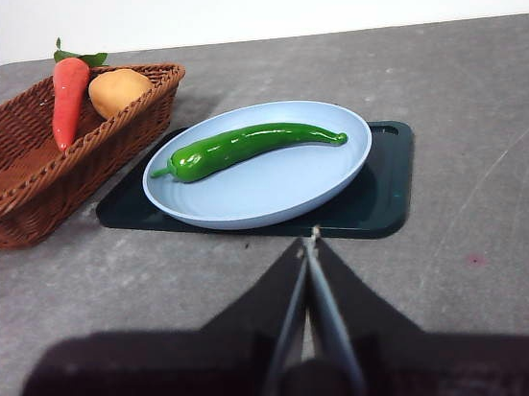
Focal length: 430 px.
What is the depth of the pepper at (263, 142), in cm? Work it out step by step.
Actual span ≈ 14.9 cm
Edge pixels: (164, 167), (322, 128)
Span in the image = √((322 − 164)² + (167 − 128)²) = 163 px
Depth = focal length × actual span / span in the image = 430 × 14.9 / 163 = 39.3 cm
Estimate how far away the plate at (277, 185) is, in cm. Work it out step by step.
Actual span ≈ 19.0 cm
Edge pixels: (146, 193), (371, 137)
Span in the image = √((371 − 146)² + (193 − 137)²) = 232 px
Depth = focal length × actual span / span in the image = 430 × 19.0 / 232 = 35.2 cm
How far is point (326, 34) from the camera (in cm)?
74.1
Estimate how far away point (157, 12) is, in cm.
79.2
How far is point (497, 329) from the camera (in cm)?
23.5
